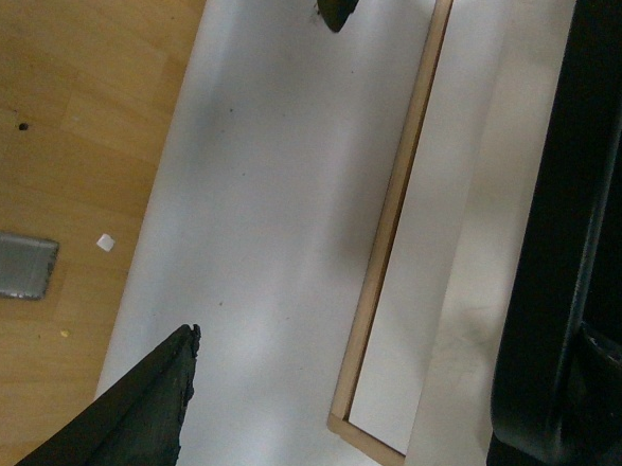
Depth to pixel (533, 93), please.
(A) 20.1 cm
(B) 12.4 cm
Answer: B
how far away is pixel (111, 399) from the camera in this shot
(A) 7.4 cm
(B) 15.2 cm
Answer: A
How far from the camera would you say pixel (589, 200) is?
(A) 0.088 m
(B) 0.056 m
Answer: A
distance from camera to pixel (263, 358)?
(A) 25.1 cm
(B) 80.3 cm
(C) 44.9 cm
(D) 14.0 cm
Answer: A
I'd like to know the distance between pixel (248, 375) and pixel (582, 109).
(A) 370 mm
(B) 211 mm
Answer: B
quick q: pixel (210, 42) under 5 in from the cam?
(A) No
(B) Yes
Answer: A
